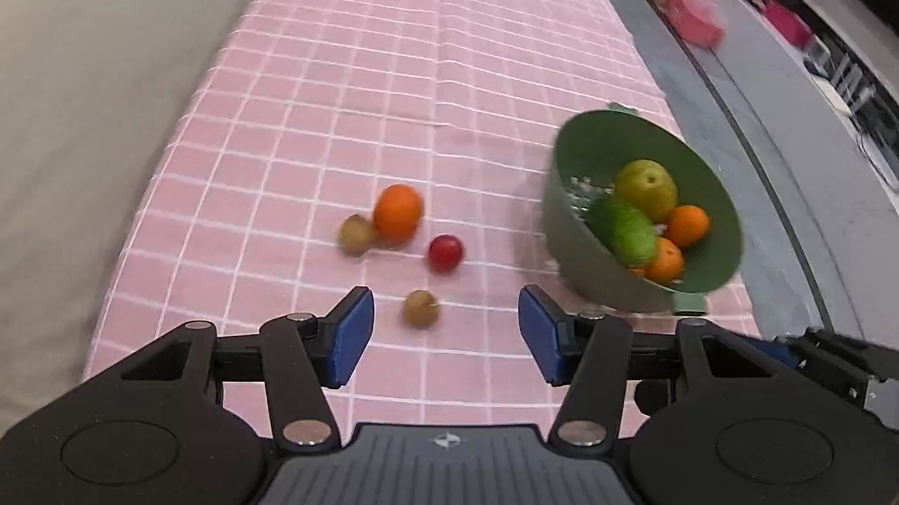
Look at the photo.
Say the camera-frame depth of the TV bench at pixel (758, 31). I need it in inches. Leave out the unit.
63.9
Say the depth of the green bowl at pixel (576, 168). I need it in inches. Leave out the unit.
17.4
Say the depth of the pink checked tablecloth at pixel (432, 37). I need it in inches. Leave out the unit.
22.6
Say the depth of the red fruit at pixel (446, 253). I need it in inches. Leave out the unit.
13.5
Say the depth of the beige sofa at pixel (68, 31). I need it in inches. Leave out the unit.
16.7
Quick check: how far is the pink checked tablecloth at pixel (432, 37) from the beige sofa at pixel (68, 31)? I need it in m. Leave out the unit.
0.486
